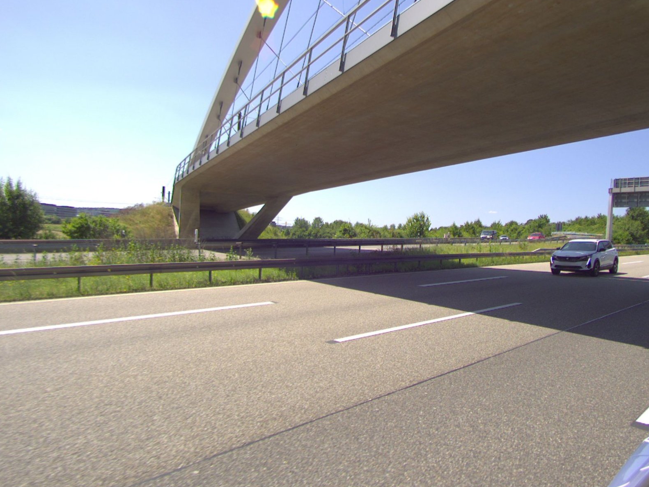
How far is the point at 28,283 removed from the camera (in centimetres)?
1125

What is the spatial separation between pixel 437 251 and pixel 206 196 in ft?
93.7

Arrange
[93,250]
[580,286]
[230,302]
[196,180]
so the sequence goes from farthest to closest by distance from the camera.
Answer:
[196,180] > [93,250] > [580,286] > [230,302]

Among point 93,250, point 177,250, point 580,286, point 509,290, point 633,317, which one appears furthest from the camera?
point 177,250

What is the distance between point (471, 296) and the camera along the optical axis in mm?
10799

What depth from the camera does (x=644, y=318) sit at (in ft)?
25.6

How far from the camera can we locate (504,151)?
752 inches

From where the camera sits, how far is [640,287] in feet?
42.6

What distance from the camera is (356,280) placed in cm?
1528

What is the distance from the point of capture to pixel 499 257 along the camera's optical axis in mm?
27182

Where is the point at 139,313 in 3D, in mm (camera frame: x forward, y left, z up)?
(8430, 3798, -1370)

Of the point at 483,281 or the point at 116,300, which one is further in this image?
the point at 483,281

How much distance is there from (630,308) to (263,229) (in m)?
40.8

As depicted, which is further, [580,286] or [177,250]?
[177,250]

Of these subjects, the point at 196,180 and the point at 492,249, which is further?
the point at 196,180

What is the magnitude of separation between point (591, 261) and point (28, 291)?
20.5 meters

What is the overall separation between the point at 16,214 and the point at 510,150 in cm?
2950

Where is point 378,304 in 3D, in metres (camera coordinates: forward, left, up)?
(9.49, -1.26, -1.36)

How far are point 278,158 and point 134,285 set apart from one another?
12.3 meters

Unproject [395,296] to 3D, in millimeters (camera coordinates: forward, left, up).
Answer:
(10865, -1894, -1363)

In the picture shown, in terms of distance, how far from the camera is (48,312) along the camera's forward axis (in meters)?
8.54

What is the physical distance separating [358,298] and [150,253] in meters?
9.48

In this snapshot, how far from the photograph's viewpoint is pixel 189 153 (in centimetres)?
3068
